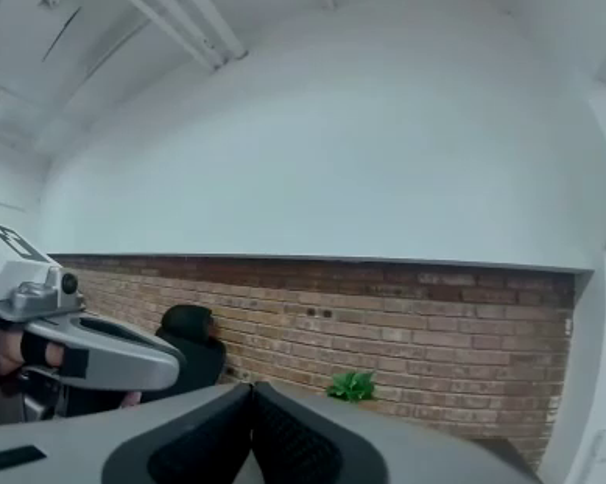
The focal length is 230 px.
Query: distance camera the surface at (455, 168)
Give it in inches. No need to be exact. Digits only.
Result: 33
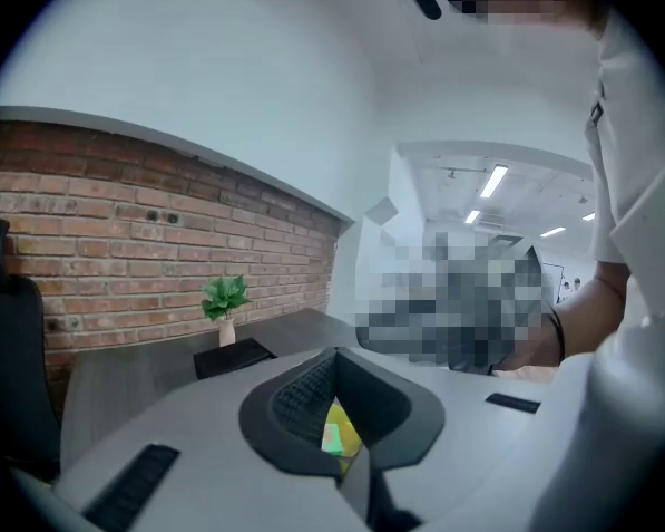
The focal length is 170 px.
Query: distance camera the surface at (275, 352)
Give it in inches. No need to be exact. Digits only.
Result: 23
